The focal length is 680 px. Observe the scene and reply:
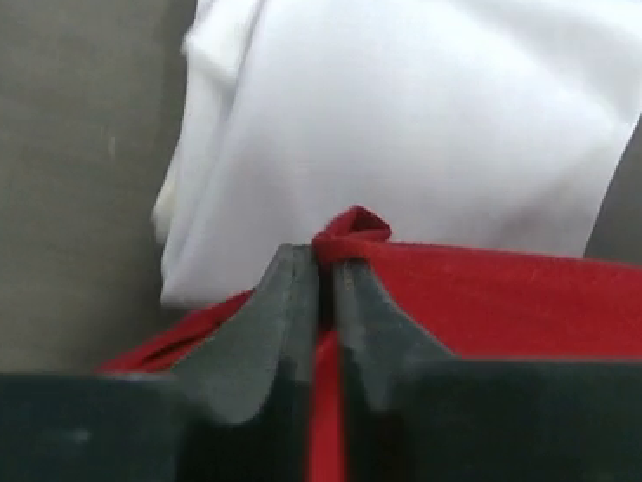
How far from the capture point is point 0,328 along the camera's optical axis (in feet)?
0.931

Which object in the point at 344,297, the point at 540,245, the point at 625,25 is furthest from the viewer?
the point at 540,245

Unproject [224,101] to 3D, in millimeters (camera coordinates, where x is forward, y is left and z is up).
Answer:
(271, 39, 56)

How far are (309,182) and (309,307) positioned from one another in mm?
169

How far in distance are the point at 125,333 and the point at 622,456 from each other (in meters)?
0.291

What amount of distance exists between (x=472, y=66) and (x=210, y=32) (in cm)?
11.6

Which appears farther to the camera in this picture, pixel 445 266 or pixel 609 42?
pixel 609 42

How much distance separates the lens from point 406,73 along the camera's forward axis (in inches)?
11.43

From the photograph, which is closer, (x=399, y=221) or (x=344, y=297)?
(x=344, y=297)

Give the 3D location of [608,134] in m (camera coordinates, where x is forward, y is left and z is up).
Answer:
(0.311, -0.134, 0.050)

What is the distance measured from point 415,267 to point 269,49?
14.5 centimetres

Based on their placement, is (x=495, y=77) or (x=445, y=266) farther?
(x=495, y=77)

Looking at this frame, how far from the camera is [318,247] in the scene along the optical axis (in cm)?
14.4

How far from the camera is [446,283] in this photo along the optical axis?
170 mm

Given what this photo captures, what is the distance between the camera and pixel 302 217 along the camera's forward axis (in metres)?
0.279

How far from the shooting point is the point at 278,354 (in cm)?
8.9

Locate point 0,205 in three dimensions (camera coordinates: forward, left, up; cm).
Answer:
(28.1, 13.1, 1.5)

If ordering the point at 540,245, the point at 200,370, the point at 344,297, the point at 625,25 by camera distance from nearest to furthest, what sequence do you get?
the point at 200,370
the point at 344,297
the point at 625,25
the point at 540,245

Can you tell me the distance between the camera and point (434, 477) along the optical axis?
38mm

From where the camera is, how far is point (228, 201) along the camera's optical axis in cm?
27.0

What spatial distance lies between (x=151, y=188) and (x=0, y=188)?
0.200 ft

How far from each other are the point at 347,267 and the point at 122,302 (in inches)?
7.77

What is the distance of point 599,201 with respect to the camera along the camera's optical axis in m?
0.322
